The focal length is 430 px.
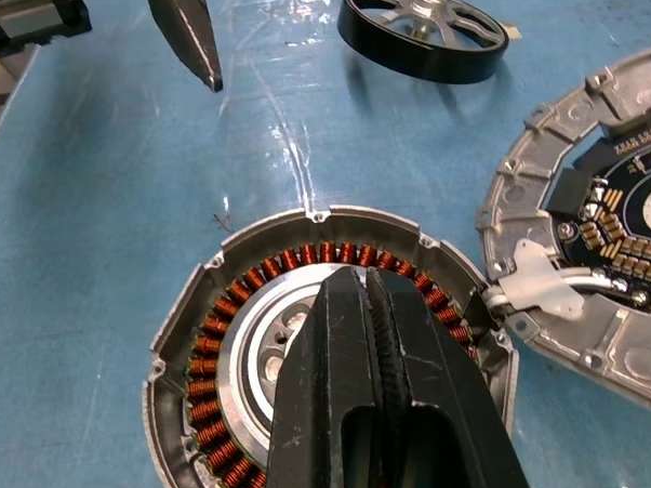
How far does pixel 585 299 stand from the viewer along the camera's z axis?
104mm

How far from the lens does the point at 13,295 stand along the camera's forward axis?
16.5cm

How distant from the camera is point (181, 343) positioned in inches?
4.75

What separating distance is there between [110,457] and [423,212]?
14.0 centimetres

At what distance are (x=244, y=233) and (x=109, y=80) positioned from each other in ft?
0.576

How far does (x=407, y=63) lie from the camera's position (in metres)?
0.195

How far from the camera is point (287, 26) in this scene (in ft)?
0.857

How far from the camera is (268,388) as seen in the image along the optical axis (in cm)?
11.2

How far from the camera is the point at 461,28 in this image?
213mm

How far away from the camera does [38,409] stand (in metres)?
0.141

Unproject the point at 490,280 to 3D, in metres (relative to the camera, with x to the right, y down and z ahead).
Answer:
(0.045, 0.010, 0.118)

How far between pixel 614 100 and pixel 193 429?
0.466ft

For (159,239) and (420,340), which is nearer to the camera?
(420,340)

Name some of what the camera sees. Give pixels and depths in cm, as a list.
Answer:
- spoked rotor (423,28): 20.5 cm

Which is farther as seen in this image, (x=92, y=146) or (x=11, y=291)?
(x=92, y=146)

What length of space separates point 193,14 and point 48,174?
131 mm

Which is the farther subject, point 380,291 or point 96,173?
point 96,173

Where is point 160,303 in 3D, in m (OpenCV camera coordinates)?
(-0.062, 0.023, 0.160)
